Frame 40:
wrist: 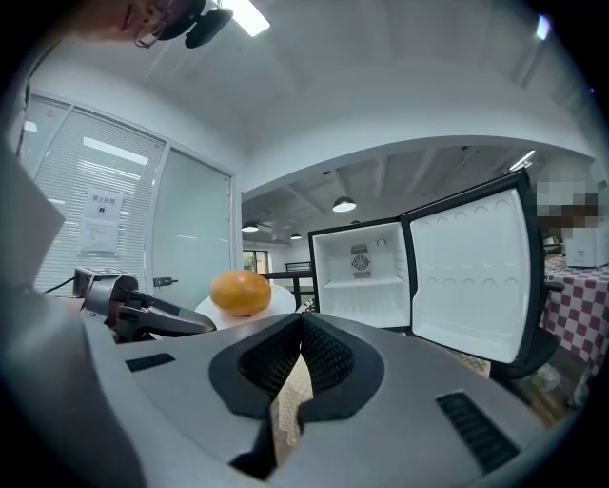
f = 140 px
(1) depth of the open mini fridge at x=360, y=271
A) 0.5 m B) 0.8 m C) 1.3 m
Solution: B) 0.8 m
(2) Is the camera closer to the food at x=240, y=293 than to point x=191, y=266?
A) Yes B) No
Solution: A) Yes
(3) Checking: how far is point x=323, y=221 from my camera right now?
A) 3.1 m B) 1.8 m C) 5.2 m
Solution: C) 5.2 m
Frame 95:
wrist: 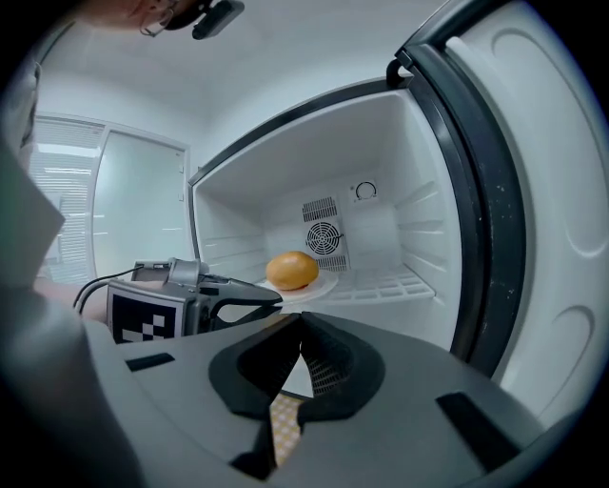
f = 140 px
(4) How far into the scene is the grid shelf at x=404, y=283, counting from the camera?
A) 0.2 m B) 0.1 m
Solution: A) 0.2 m
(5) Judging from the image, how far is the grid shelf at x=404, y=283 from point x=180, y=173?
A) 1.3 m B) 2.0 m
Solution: B) 2.0 m
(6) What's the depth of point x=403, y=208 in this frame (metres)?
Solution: 0.2 m
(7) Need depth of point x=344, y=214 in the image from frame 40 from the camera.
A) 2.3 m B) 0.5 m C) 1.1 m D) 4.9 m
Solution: D) 4.9 m
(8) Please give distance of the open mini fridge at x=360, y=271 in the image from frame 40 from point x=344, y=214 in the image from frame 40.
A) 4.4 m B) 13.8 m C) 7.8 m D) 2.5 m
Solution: A) 4.4 m
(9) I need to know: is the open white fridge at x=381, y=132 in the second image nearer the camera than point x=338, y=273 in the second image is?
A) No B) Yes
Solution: B) Yes
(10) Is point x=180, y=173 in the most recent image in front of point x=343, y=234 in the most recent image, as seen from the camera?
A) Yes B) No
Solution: B) No
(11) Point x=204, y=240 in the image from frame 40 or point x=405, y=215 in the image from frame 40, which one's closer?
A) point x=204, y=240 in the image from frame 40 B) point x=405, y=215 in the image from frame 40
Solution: B) point x=405, y=215 in the image from frame 40
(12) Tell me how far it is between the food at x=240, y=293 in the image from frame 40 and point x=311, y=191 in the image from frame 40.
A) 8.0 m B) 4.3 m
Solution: B) 4.3 m
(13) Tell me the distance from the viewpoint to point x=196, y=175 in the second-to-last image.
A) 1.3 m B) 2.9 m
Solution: A) 1.3 m
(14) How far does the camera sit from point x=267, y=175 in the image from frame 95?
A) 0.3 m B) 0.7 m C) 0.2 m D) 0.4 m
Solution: A) 0.3 m
